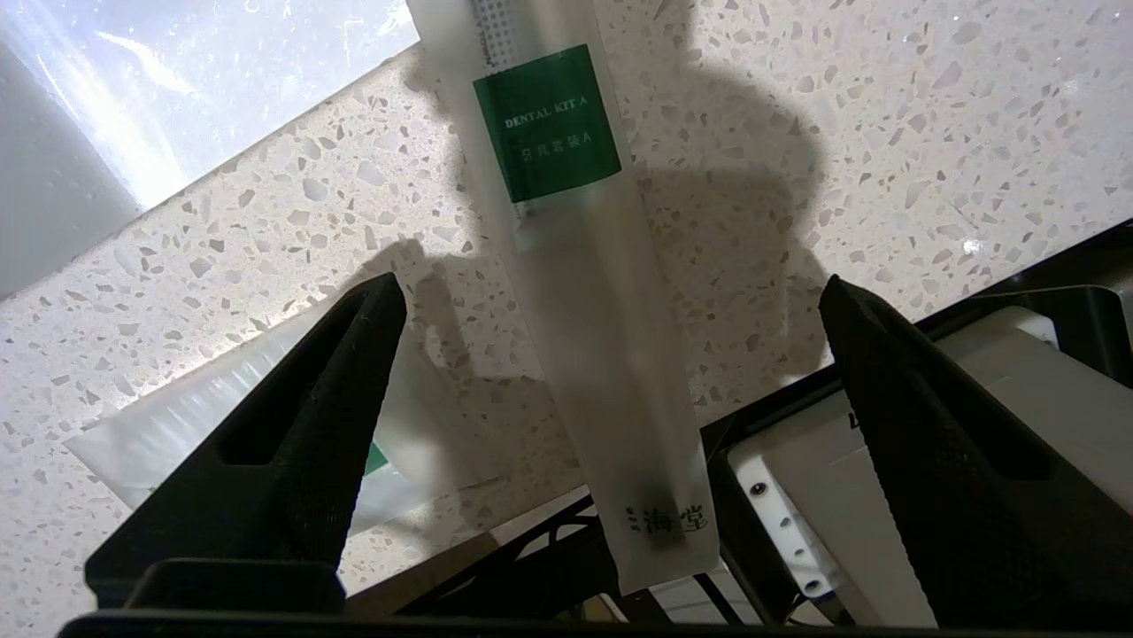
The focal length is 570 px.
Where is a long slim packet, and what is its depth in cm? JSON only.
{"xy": [579, 292], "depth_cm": 14.5}
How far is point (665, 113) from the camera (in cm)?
13.8
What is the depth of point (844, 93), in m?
0.138
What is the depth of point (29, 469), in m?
0.166
